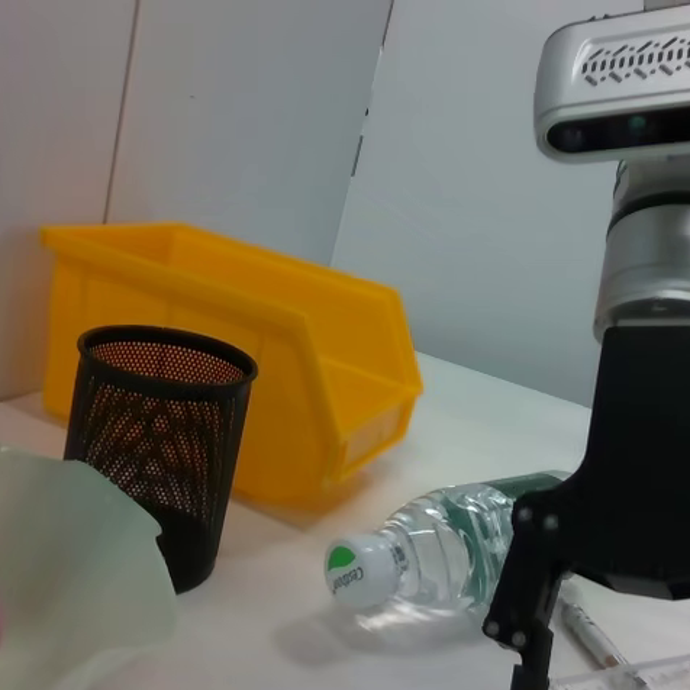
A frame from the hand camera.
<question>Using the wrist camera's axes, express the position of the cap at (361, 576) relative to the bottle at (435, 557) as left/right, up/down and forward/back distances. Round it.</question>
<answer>left by 3cm, down by 0cm, back by 2cm</answer>
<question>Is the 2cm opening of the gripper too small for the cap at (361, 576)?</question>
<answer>yes</answer>
